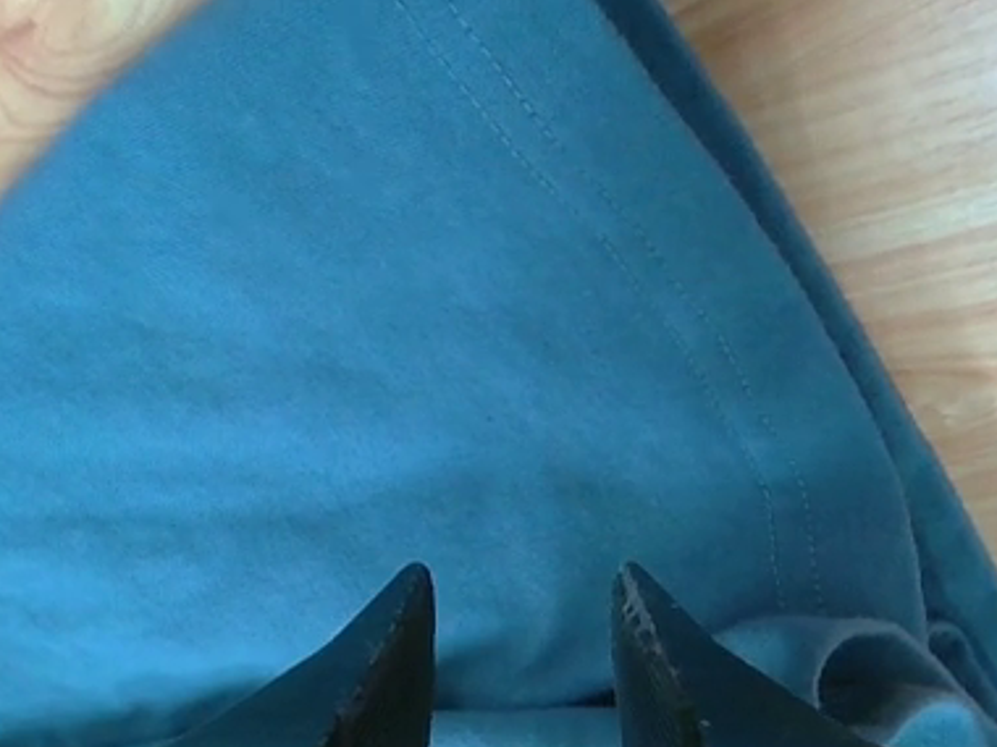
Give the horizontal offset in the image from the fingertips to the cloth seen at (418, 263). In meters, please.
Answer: 0.016 left
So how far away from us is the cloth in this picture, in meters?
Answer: 0.156
